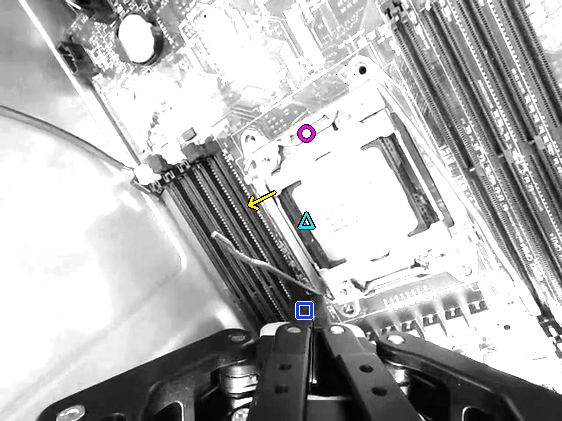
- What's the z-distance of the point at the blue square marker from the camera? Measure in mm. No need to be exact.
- 139 millimeters
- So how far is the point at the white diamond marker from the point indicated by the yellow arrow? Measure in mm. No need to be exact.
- 72 millimeters
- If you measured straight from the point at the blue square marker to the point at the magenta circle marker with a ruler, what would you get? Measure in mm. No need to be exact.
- 73 millimeters
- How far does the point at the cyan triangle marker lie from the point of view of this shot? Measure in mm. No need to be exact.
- 156 millimeters
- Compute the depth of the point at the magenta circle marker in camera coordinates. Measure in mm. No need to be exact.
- 145 millimeters
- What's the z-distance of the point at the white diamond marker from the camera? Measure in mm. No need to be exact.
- 139 millimeters
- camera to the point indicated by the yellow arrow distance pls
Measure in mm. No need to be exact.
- 168 millimeters
